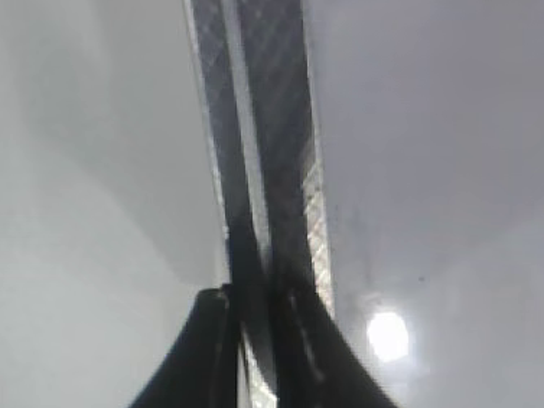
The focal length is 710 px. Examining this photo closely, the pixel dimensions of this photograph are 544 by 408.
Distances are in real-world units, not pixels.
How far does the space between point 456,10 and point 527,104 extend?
0.025 metres

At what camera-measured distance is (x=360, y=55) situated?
5.32 inches

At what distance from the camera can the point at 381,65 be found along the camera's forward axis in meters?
0.136

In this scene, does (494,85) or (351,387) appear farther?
(494,85)

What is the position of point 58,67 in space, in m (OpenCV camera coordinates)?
(-0.040, -0.026, 0.132)

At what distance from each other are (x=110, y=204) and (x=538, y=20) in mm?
91

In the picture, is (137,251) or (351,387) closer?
(351,387)

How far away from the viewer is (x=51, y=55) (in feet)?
0.428

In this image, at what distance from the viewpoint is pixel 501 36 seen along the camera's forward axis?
0.441 feet

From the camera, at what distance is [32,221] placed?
0.485 ft

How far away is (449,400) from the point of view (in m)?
0.182

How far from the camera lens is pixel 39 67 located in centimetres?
13.1

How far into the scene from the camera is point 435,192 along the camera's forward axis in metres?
0.151

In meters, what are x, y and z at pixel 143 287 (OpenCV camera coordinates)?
(-0.029, 0.019, 0.159)

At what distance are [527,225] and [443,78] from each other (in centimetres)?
4.0

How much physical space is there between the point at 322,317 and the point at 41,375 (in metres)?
0.090

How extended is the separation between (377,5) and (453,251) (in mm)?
59

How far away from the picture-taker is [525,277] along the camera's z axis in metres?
0.163

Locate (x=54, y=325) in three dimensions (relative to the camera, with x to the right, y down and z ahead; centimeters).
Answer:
(-4.9, 2.7, 16.2)
